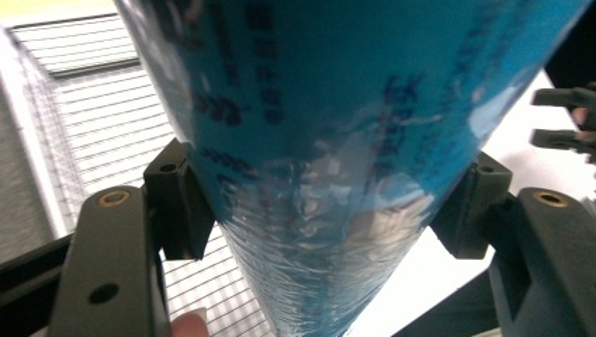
Q: Please estimate how far the surface at column 575, row 139 lies from the surface at column 162, row 177. Tell me briefly.
A: approx 0.452 m
Q: What's the straight distance from the surface at column 175, row 212 over to the surface at column 578, row 141? Tell me briefly.
A: Close to 0.450 m.
Q: How long would a straight line from the surface at column 429, row 288 to the surface at column 451, row 323 be? Tell me briefly.
A: Close to 0.072 m.
Q: The surface at column 575, row 139 nearer to the lens than the surface at column 175, row 212?
A: No
Q: What's the depth to the surface at column 162, row 177? Tell me briefly.
A: 0.078 m, roughly.
Q: Can you tell how far the surface at column 429, row 288 is from the camera? Answer in a sentence.
A: It's 0.400 m away.
Q: camera-to-surface at column 451, row 323 minus camera-to-surface at column 551, row 225? Answer in a sentence.
A: The surface at column 451, row 323 sits 0.352 m further back.
